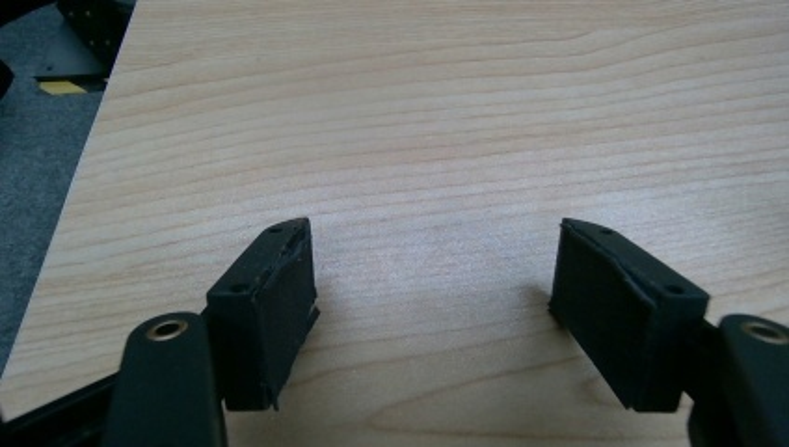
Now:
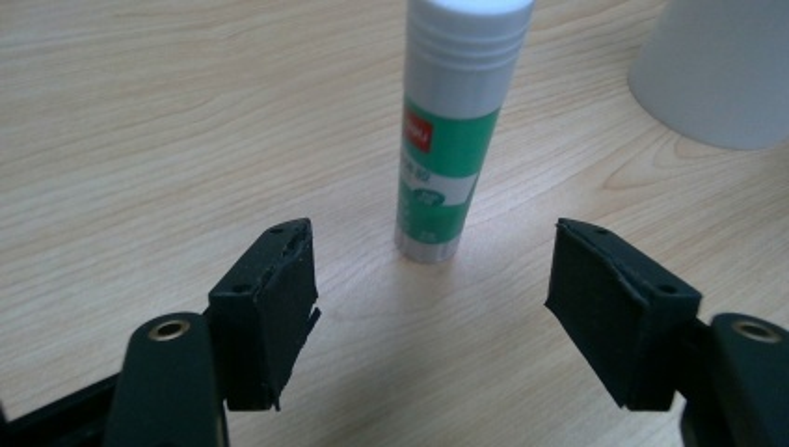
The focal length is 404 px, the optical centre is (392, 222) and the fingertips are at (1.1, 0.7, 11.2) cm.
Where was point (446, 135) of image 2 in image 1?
out of view
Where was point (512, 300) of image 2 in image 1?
out of view
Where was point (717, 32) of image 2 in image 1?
out of view
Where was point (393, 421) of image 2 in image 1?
out of view
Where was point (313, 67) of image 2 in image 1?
[712, 18]
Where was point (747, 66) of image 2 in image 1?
out of view
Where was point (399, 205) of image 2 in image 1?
out of view
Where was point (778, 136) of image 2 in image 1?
out of view
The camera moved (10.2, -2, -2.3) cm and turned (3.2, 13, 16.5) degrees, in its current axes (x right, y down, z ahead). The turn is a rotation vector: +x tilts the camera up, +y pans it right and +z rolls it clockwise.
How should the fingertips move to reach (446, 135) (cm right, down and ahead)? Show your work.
Match in image 1: out of view, so can't triangulate
Estimated depth ≈ 10.1 cm
Right of the camera = (x - centre x) × depth / focal length = (446 - 392) × 10.1 / 404 = 1.3 cm
Down from the camera = (y - centre y) × depth / focal length = (135 - 222) × 10.1 / 404 = -2.2 cm
Offset = (right, down, depth) - fingertips = (1.3, -2.2, 10.1) - (1.1, 0.7, 11.2) = (0.2, -2.9, -1.1) cm
Between the fingers? no
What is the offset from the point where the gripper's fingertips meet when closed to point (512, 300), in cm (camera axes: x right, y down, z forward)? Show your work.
Match in image 1: out of view, so can't triangulate
Estimated depth ≈ 14.5 cm
Right of the camera = (x - centre x) × depth / focal length = (512 - 392) × 14.5 / 404 = 4.3 cm
Down from the camera = (y - centre y) × depth / focal length = (300 - 222) × 14.5 / 404 = 2.8 cm
Offset = (right, down, depth) - fingertips = (4.3, 2.8, 14.5) - (1.1, 0.7, 11.2) = (3.2, 2.1, 3.3) cm
Between the fingers? no
